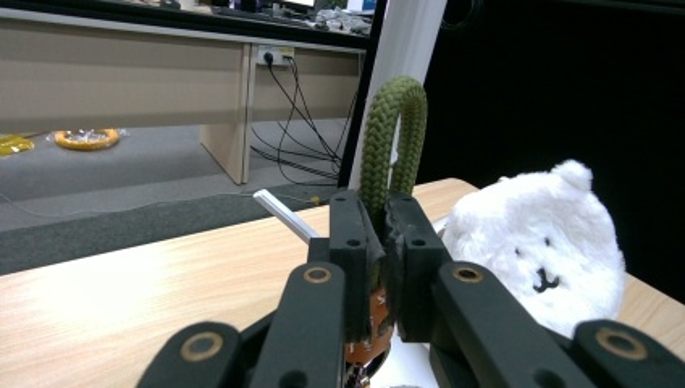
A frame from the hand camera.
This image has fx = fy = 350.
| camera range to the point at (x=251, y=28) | 102 cm |
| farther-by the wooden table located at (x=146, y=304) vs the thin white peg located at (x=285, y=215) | 13 cm |
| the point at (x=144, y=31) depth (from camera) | 125 cm |
